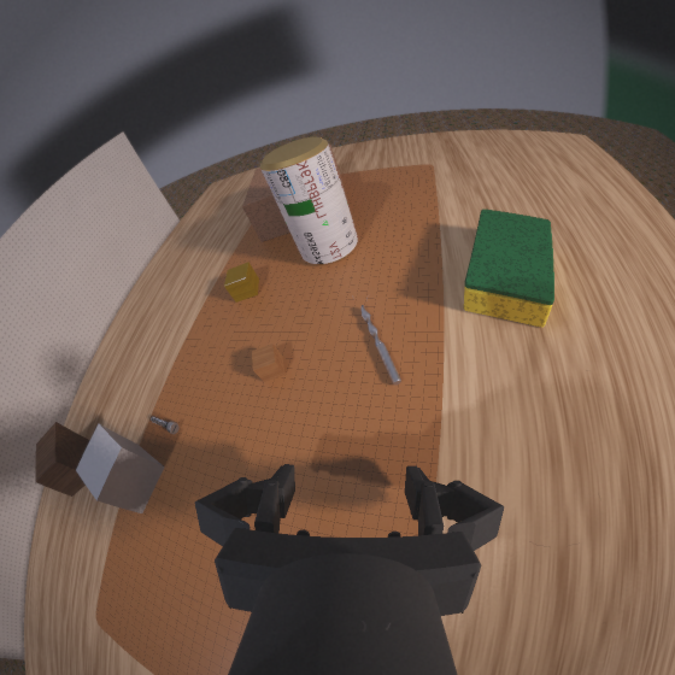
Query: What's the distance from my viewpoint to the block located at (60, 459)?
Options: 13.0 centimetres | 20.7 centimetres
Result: 20.7 centimetres
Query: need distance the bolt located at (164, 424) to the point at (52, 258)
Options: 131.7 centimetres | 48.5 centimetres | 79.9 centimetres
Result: 48.5 centimetres
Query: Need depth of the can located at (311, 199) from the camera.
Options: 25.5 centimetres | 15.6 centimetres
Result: 25.5 centimetres
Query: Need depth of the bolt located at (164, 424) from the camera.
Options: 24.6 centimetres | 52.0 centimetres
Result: 24.6 centimetres
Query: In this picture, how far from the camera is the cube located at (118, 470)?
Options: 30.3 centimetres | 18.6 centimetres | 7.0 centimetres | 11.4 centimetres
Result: 18.6 centimetres
